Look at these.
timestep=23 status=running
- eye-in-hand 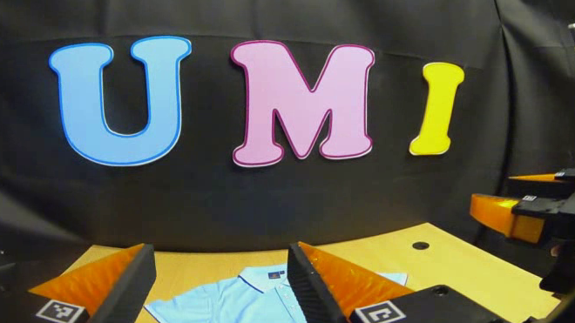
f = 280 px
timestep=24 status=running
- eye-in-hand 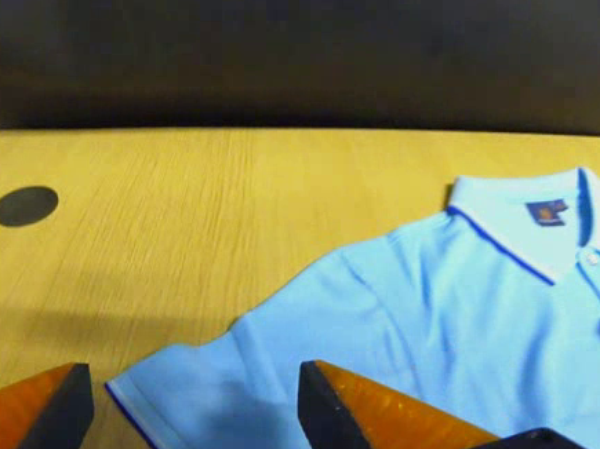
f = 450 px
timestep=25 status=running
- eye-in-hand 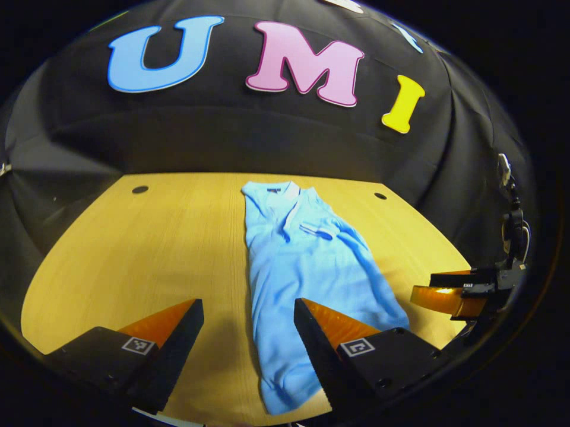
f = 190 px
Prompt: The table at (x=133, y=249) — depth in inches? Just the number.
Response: 10.2

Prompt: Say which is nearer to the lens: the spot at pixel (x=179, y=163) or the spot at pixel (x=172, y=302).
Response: spot at pixel (x=172, y=302)

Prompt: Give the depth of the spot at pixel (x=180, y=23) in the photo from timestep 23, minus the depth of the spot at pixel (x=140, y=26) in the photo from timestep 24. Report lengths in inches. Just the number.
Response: 9.4

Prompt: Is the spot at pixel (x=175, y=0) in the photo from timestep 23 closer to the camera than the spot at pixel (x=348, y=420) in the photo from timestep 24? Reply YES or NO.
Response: NO

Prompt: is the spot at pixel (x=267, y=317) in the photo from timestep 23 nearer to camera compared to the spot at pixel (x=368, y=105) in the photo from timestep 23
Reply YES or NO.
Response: YES

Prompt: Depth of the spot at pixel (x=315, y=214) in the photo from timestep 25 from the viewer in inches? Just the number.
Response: 17.4

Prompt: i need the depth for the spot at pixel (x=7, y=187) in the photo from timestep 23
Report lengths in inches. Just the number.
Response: 18.1

